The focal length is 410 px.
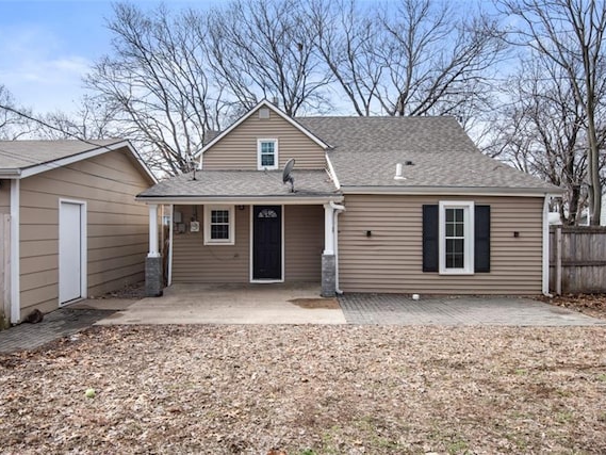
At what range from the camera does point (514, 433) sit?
3274 millimetres

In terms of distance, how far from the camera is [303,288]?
1058 centimetres

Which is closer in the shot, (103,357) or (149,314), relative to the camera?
(103,357)

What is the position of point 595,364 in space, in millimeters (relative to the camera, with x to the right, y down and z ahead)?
(3468, 1627, 4984)

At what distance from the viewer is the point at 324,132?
46.6ft

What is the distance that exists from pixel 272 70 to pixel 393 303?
20341 mm

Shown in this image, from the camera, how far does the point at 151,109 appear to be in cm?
2387

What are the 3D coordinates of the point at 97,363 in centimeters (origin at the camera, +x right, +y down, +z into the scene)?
(-246, 163, 490)

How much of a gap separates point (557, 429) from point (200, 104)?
25.2 meters

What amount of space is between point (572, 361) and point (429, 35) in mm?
22969

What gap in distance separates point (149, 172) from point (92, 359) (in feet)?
27.9

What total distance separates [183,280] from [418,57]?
19.8 m

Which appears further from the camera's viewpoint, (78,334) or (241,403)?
(78,334)

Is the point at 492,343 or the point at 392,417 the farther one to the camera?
the point at 492,343

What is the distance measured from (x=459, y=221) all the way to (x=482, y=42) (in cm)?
1635

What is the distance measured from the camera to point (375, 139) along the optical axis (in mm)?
13979

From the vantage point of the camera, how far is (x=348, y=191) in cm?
967

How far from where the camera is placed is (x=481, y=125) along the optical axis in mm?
22357

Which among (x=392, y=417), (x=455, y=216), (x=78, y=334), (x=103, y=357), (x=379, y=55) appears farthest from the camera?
(x=379, y=55)

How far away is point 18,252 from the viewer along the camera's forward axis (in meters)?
6.84

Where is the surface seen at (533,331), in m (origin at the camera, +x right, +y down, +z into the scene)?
(3.63, 1.65, 6.62)

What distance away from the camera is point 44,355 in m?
5.26

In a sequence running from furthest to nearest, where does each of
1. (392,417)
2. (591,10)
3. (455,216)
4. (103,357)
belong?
(591,10) → (455,216) → (103,357) → (392,417)
